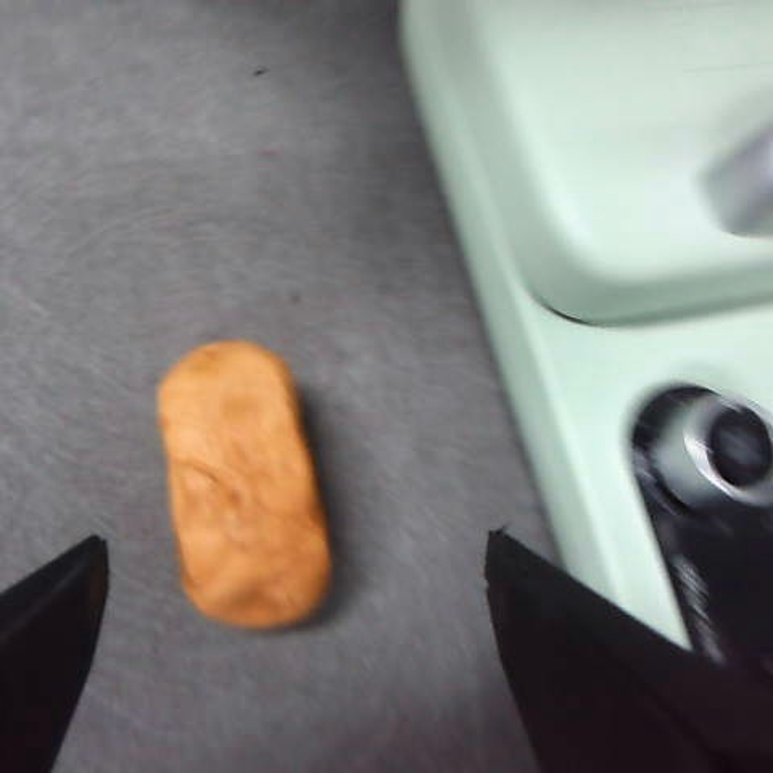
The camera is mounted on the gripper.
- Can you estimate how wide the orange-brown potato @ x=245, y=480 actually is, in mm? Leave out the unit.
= 47
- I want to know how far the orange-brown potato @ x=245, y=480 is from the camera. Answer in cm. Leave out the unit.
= 22.6
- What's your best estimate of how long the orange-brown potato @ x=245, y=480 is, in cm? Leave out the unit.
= 9.5
